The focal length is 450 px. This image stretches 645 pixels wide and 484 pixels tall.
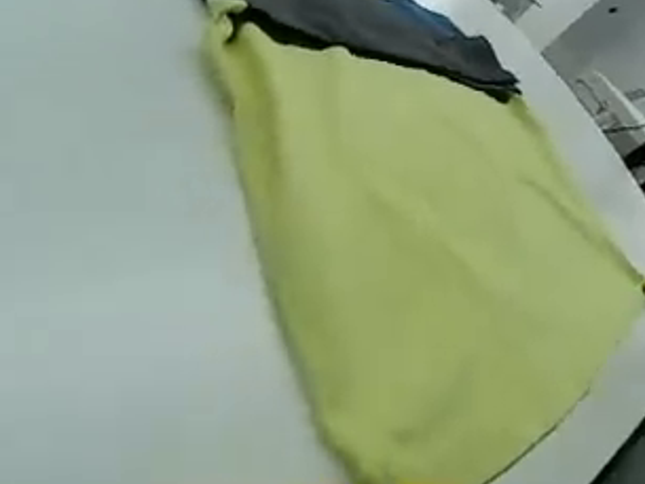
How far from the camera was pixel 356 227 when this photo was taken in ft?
0.576

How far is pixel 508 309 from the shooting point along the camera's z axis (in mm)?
199

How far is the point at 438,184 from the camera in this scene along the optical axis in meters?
0.228

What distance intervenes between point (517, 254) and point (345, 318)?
133 millimetres

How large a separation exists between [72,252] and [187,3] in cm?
17.3

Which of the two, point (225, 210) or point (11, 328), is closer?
point (11, 328)

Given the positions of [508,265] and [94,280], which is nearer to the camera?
[94,280]

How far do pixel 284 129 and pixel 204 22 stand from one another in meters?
0.093

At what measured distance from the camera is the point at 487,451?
0.474 ft

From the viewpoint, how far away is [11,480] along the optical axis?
0.239 feet

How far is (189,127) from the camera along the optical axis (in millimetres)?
165

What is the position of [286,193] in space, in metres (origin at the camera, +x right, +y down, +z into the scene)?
(-0.013, -0.018, 0.166)

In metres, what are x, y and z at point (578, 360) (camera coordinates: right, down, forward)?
(0.141, 0.063, 0.211)

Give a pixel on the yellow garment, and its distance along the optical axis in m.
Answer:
(417, 229), 0.196 m

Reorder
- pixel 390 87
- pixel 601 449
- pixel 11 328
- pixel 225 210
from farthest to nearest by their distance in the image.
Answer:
pixel 390 87
pixel 601 449
pixel 225 210
pixel 11 328

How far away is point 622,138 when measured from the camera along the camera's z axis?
6.184 ft

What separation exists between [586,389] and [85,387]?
23.0 cm

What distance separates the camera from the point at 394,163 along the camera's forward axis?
0.217m
